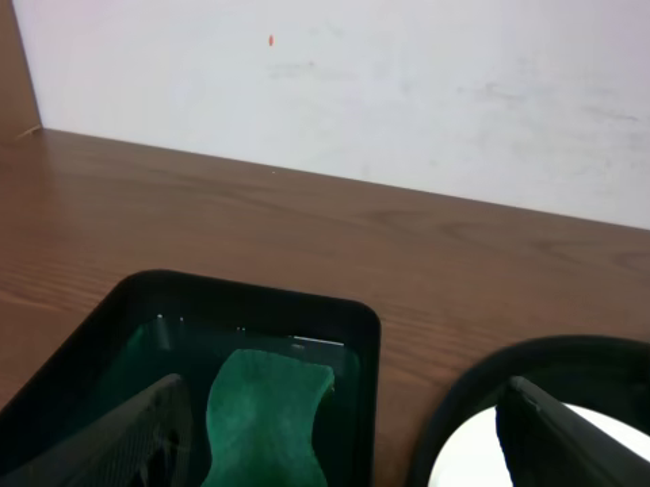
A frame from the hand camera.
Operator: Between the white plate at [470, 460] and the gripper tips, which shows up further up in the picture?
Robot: the gripper tips
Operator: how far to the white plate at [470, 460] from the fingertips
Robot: 194 mm
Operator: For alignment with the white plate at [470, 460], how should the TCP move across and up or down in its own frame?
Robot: 72 mm to the right, 149 mm down
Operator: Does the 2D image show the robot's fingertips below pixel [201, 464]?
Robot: no
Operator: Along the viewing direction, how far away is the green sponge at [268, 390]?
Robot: 259 mm
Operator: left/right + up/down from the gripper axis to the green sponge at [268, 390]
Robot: 45 mm to the left, 119 mm down
